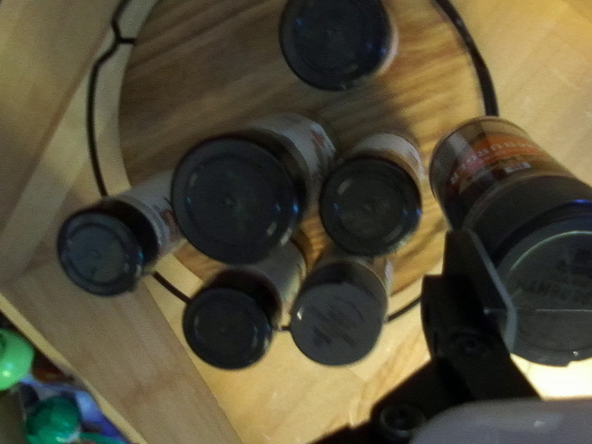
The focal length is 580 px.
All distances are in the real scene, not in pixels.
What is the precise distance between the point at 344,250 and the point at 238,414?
9.74 inches

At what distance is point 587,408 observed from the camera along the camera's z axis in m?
0.078

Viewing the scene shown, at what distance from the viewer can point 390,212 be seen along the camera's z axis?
24.9cm

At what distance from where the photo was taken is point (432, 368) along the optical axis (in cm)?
11.5

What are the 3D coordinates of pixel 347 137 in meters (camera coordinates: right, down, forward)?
(0.031, -0.051, 0.351)

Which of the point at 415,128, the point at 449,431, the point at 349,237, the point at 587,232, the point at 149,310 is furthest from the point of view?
the point at 149,310

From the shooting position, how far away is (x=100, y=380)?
35.8cm

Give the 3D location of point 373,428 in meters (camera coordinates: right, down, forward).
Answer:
(0.014, 0.036, 0.102)

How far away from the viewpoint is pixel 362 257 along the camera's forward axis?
0.844 feet

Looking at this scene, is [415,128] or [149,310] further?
[149,310]

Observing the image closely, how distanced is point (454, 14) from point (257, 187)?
169mm

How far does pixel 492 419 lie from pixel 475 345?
35 mm

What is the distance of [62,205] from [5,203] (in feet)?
0.151

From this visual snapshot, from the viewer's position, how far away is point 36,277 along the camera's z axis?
350mm

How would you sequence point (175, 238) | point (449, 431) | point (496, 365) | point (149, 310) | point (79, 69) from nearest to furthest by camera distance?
point (449, 431), point (496, 365), point (175, 238), point (79, 69), point (149, 310)

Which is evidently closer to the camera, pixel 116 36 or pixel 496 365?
pixel 496 365

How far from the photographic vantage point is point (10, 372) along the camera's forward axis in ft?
1.075

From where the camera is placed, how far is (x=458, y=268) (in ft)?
0.465

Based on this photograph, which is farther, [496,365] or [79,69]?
[79,69]

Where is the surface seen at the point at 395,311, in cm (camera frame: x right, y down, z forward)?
(6.9, 6.2, 40.1)

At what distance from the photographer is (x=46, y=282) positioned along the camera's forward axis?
0.355 metres

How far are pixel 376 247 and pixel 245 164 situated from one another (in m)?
0.067

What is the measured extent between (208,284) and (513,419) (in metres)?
0.214
